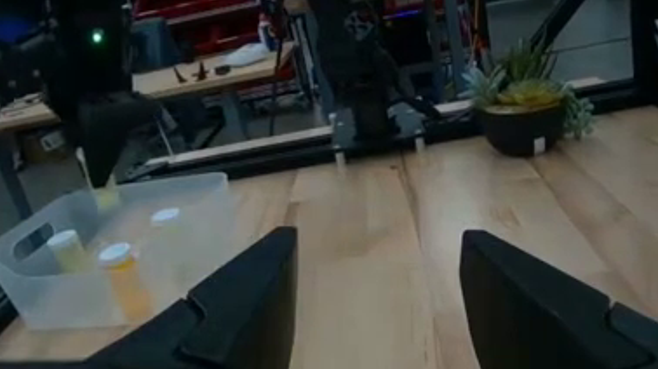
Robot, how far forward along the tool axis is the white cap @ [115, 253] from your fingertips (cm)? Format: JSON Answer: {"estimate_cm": 31.3}
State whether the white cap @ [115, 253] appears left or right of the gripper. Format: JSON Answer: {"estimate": "left"}
